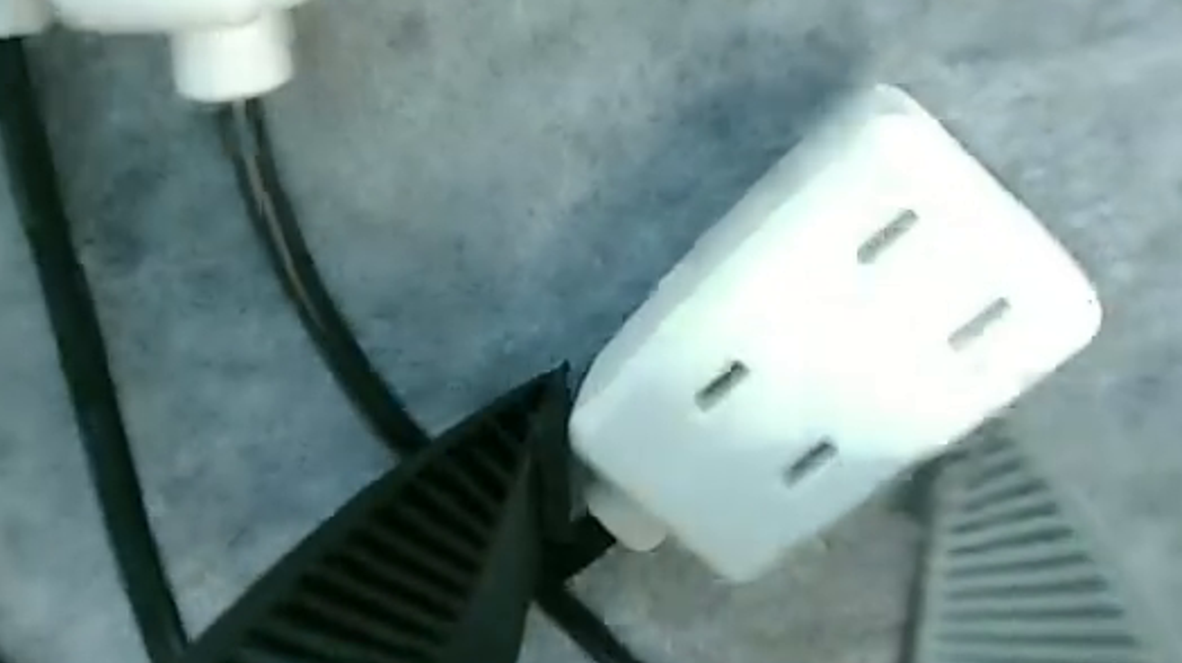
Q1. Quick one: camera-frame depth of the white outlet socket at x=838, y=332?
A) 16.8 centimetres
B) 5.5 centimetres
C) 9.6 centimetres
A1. C

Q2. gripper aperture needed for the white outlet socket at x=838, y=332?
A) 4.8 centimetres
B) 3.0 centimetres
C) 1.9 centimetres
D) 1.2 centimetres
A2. B

